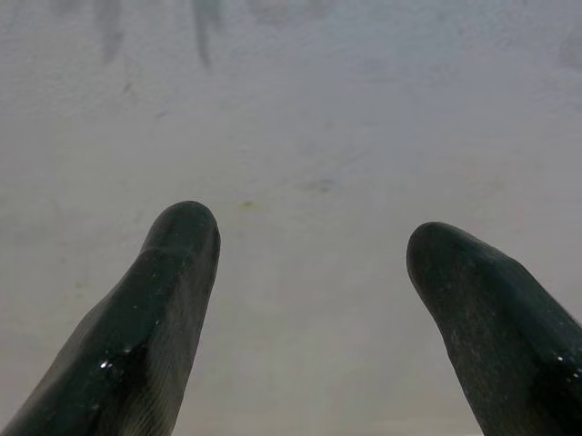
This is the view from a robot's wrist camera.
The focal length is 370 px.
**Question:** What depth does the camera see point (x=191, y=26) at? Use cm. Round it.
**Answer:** about 28cm

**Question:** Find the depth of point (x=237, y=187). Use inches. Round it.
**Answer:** about 14in

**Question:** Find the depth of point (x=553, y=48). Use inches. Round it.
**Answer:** about 13in

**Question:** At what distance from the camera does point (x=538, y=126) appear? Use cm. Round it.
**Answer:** about 37cm

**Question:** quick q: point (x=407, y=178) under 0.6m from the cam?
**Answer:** yes

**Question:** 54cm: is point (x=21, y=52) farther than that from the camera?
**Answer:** no

